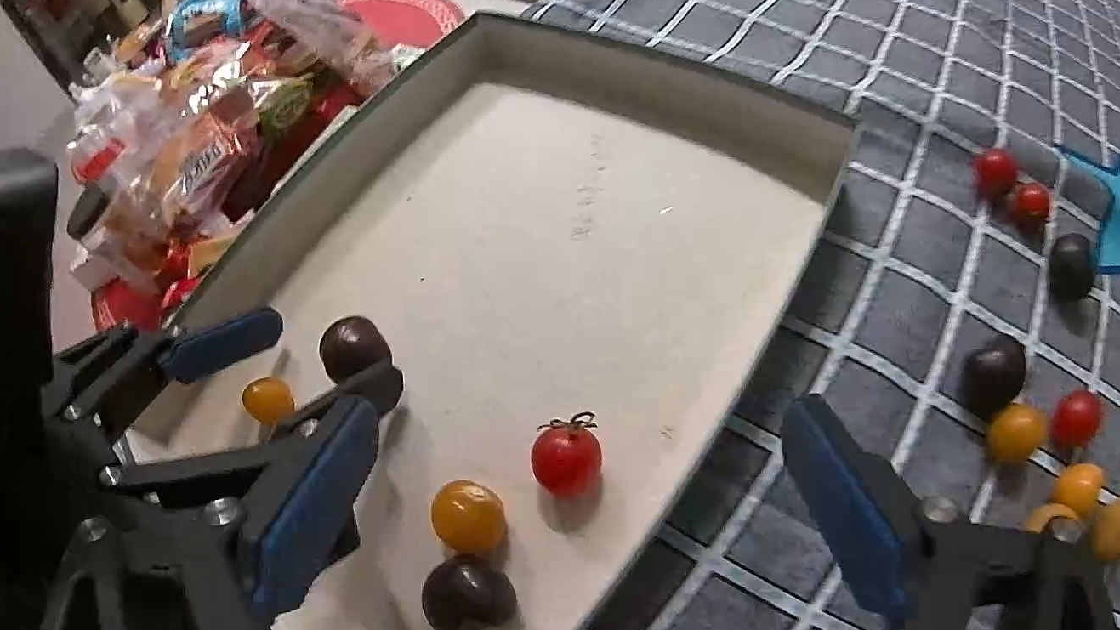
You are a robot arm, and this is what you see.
Q: Is the width of the red tomato at <566, 457> too great for fingers that open to 1 cm?
1. Yes 2. No
A: 1. Yes
Q: Measured from the camera's view, what's the offset of the yellow tomato at <469, 515> from the red tomato at <566, 457> in left/right, up/down and forward/back?
1. 2.9 cm left, 1.8 cm down, 0.6 cm back 2. 2.9 cm right, 1.8 cm down, 0.6 cm back
A: 1. 2.9 cm left, 1.8 cm down, 0.6 cm back
